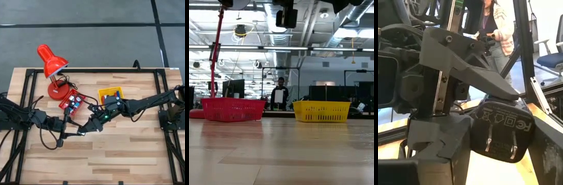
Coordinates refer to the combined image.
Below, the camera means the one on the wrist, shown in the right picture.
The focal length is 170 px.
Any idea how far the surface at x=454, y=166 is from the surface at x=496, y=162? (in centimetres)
About 39.1 cm

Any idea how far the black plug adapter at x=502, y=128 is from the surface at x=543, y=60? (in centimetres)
About 268.8 cm

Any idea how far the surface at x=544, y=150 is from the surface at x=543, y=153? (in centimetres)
About 0.2 cm

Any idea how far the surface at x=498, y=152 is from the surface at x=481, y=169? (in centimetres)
About 35.9 cm

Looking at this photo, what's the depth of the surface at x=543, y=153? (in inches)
About 3.0 in

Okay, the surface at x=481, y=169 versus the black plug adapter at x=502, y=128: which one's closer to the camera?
The black plug adapter at x=502, y=128

